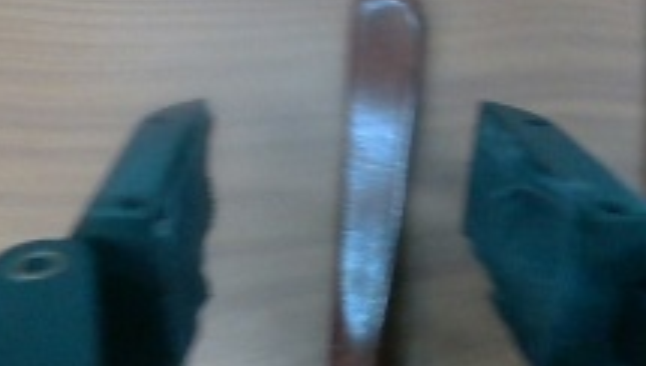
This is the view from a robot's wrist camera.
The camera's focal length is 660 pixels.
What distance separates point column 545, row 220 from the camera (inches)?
3.3 in
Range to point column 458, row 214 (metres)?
0.139 m
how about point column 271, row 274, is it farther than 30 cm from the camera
No
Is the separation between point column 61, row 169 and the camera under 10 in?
Yes
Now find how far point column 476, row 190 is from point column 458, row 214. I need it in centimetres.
3.2 cm
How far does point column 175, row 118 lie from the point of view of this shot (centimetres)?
10.0 cm
